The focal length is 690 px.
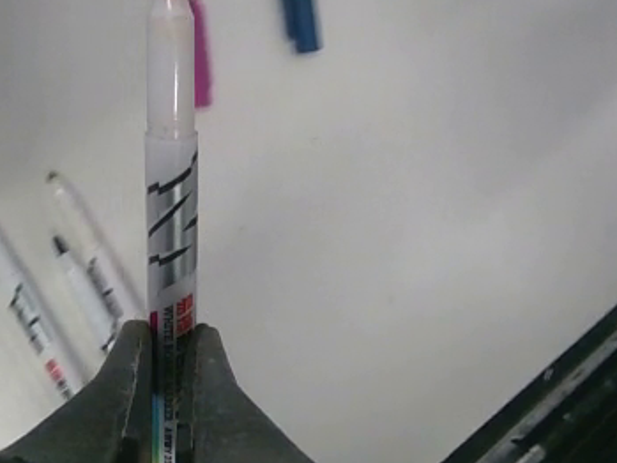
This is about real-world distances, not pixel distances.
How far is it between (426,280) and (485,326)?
0.162ft

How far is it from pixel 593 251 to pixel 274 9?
0.24 meters

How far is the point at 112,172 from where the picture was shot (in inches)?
9.86

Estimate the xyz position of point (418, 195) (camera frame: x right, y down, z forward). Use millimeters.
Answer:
(50, -17, 336)

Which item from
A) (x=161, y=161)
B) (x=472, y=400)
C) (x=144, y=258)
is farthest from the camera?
(x=472, y=400)

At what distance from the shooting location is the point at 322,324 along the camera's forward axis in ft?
1.02

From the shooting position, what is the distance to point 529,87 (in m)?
0.37

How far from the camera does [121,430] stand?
0.279 feet

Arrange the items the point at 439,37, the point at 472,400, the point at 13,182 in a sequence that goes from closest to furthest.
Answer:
the point at 13,182
the point at 439,37
the point at 472,400

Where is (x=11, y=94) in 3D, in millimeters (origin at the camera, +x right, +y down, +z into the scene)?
(-102, -47, 228)

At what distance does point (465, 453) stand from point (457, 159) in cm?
15.4

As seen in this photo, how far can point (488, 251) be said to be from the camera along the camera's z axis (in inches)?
14.43

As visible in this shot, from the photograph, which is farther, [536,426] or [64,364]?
[536,426]

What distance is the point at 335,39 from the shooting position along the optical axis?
30.3 centimetres

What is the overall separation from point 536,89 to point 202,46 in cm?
19.0

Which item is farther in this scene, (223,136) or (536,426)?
(536,426)

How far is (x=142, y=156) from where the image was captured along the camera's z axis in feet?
0.84

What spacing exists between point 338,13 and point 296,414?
0.573ft

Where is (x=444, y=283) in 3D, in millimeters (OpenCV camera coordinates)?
(65, 26, 351)

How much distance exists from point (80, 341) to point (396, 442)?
0.559 feet

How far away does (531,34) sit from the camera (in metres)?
0.37

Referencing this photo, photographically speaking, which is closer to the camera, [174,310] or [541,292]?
[174,310]

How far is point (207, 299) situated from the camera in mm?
277
